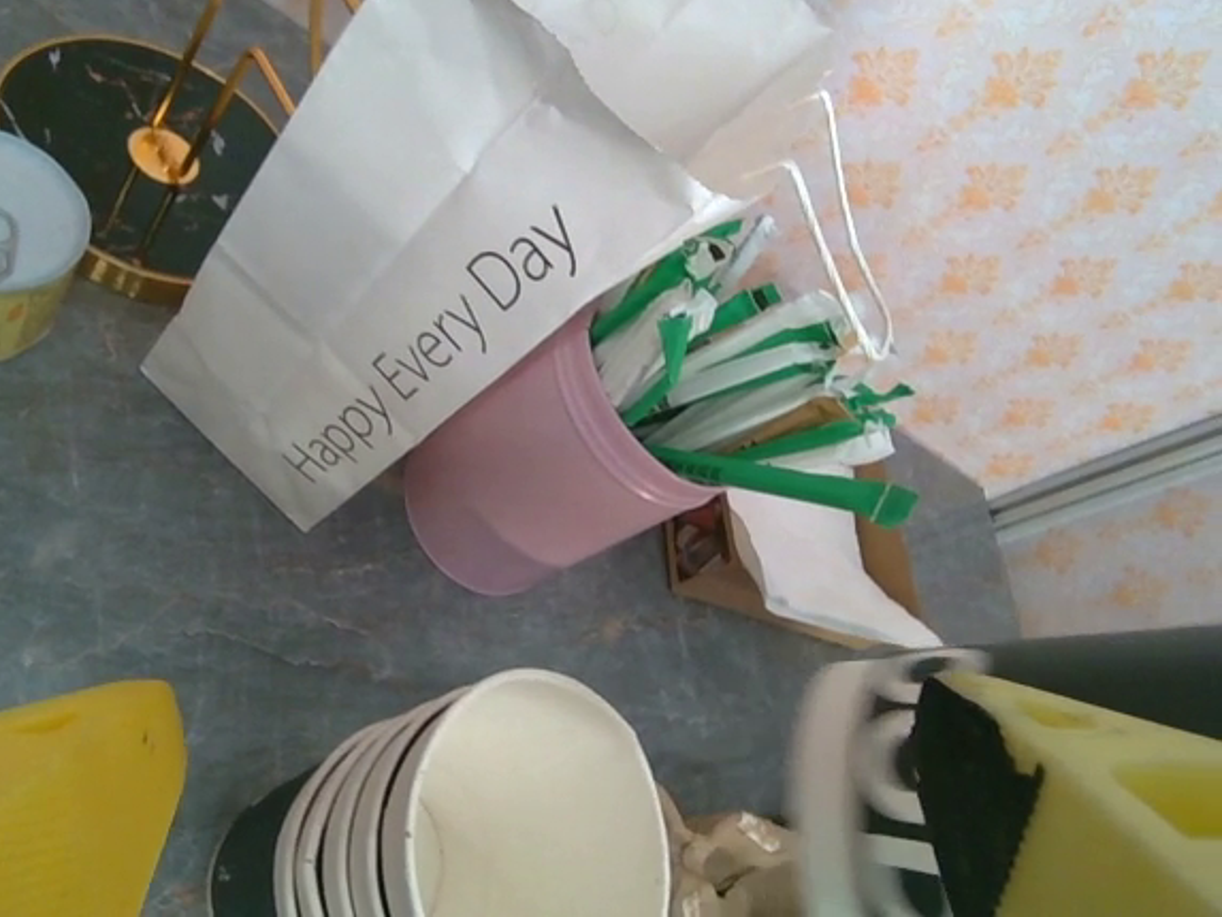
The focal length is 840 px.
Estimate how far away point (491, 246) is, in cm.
26.9
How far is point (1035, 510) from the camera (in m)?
0.951
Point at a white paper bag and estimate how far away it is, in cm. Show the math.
Pixel: (468, 180)
Opposite edges: (350, 26), (570, 312)
Size in pixels = √((570 − 350)² + (312 − 26)²) = 361 px
Real size ≈ 10.8 cm
Depth = focal length × real size ÷ size in pixels = 840 × 10.8 ÷ 361 = 25.1 cm
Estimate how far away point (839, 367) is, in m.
0.356
